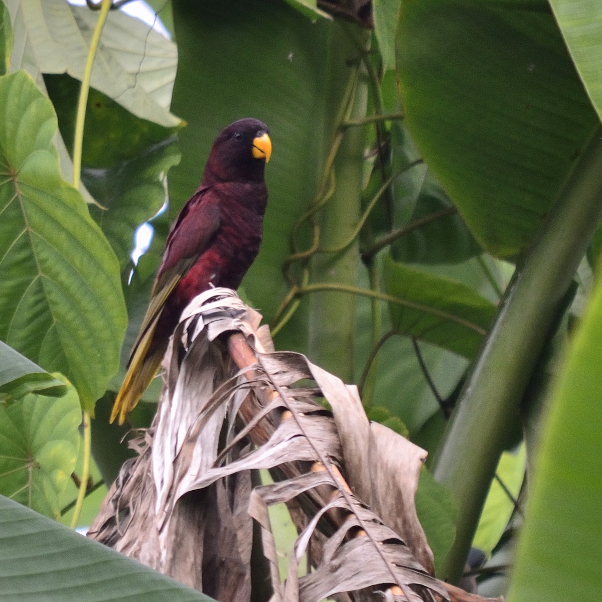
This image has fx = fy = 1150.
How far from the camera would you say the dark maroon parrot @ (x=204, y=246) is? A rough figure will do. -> The camera sees the dark maroon parrot @ (x=204, y=246) at a depth of 875 mm.
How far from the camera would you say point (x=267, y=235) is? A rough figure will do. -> The scene depth at point (x=267, y=235) is 899 mm.
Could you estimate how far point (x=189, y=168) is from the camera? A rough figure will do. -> Along the camera's viewing axis, point (x=189, y=168) is 912 mm out.
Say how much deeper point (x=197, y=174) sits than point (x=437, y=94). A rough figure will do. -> The difference in camera distance, point (x=197, y=174) minus point (x=437, y=94), is 157 mm.
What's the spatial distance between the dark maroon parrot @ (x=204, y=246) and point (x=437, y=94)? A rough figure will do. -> The actual distance between the dark maroon parrot @ (x=204, y=246) and point (x=437, y=94) is close to 222 mm.
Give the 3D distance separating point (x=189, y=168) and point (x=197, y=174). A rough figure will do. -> From point (x=189, y=168) to point (x=197, y=174) it is 8 mm.
